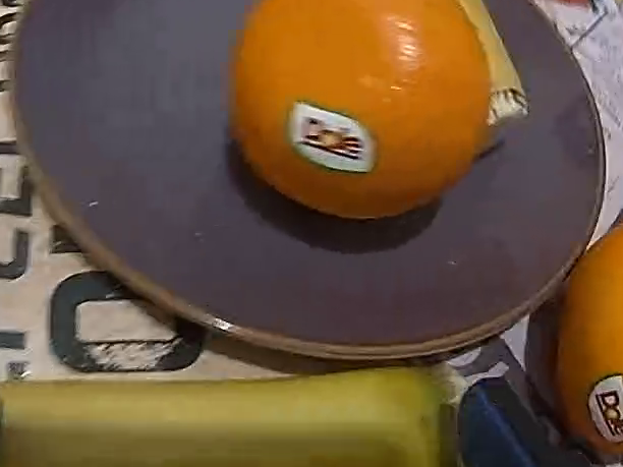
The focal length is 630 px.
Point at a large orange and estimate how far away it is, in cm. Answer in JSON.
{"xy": [360, 73], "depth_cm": 13.2}
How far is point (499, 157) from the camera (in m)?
0.19
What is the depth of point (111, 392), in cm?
12.2
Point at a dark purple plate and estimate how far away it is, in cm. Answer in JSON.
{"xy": [128, 33], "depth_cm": 19.4}
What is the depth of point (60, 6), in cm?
18.8
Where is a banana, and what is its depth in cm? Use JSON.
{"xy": [95, 459], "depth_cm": 11.4}
